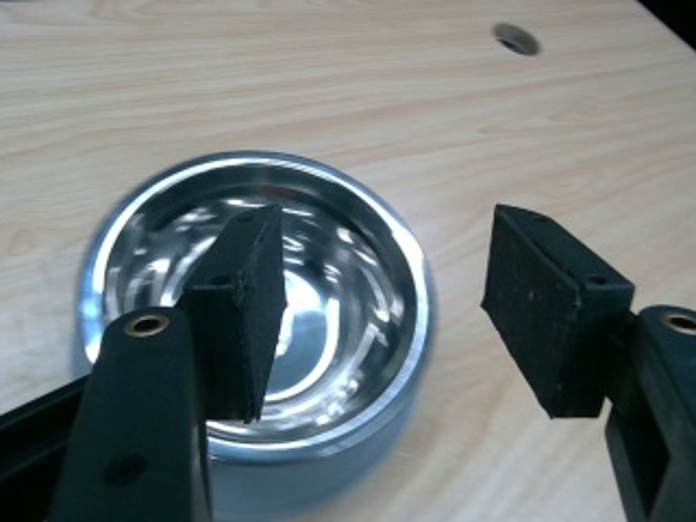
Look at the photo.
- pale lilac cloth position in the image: not in view
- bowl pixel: (333,327)
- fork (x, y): no fork visible
